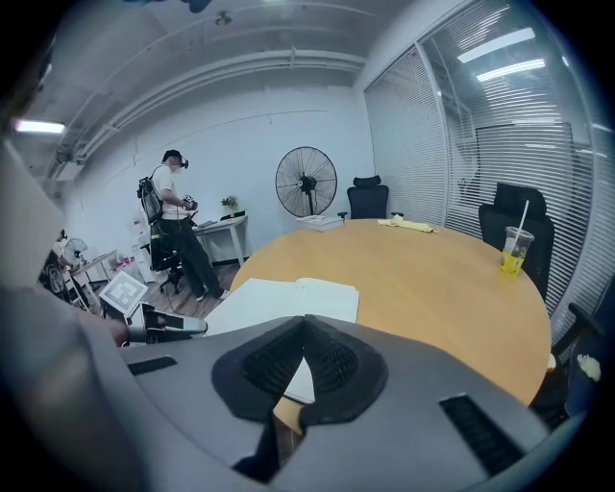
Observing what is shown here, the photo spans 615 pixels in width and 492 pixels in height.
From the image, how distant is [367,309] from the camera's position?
9.39 inches

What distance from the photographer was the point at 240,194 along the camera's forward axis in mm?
1902

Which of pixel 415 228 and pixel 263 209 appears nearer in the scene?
pixel 415 228

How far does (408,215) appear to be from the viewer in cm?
136.1

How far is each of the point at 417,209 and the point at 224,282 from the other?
2.40m

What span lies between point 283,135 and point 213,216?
153.5 centimetres

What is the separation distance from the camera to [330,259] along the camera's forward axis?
438 mm

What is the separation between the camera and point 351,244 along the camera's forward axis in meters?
0.54

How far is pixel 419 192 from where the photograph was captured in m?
1.16

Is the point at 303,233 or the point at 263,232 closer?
the point at 303,233

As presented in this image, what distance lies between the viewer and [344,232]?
2.234 ft

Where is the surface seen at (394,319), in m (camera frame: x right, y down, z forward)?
(0.148, 0.130, 0.207)

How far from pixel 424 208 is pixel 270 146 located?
6.545 ft

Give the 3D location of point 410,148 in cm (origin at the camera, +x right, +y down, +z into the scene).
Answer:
(103.4, -93.8, 110.7)

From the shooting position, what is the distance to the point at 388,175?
1539 mm

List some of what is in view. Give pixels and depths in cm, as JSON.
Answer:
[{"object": "notebook", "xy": [289, 301], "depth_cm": 27.8}]

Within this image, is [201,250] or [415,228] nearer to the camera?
[415,228]

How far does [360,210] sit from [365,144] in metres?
1.05
